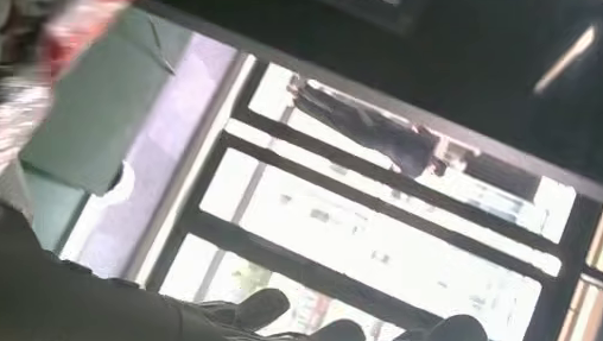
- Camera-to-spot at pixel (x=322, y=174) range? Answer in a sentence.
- Seen from the camera, the spot at pixel (x=322, y=174) lies at a depth of 262 cm.
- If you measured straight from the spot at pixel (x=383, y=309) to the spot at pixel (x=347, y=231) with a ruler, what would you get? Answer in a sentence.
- The spot at pixel (x=383, y=309) and the spot at pixel (x=347, y=231) sit about 42 cm from each other.
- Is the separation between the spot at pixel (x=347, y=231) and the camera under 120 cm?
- no
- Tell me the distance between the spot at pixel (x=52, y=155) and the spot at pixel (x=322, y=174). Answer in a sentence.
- A straight line from the spot at pixel (x=52, y=155) to the spot at pixel (x=322, y=174) would be 208 cm long.
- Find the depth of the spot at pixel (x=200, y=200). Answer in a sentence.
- The spot at pixel (x=200, y=200) has a depth from the camera of 264 cm.
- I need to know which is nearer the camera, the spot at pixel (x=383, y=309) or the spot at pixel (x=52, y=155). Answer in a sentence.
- Looking at the spot at pixel (x=383, y=309) and the spot at pixel (x=52, y=155), what sits nearer the lens is the spot at pixel (x=52, y=155).
